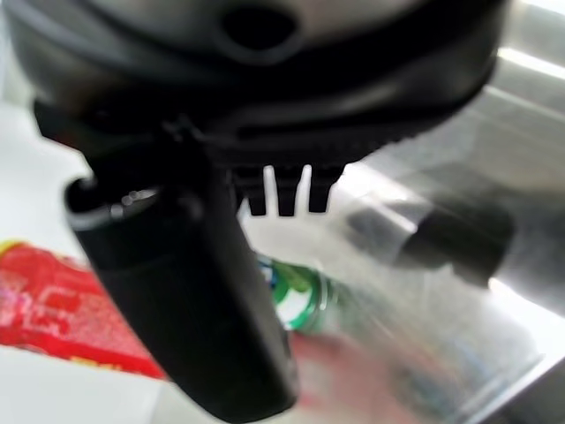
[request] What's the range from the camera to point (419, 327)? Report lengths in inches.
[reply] 5.2 inches
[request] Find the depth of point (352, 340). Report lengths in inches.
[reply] 6.1 inches
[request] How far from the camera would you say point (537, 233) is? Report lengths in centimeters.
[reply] 10.7 centimeters
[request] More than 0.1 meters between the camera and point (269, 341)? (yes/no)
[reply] no
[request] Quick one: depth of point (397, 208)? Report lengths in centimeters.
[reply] 15.3 centimeters
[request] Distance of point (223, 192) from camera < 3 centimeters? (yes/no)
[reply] no
